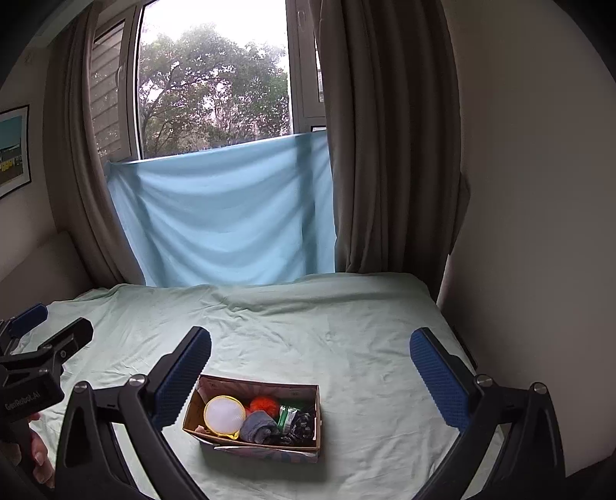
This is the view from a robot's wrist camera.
<question>Please tell me the depth of the grey rolled cloth seen at (258, 425) as seen from the camera. Give it in inches. Roughly is fine. Number only.</question>
<answer>16</answer>
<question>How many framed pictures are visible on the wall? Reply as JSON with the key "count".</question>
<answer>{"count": 1}</answer>
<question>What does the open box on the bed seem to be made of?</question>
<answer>Cardboard</answer>
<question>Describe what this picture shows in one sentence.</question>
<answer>A gripper's jaws reach over a bed with a pale green sheet, where an open box of small items sits in front of a window with curtains and a light blue cloth.</answer>
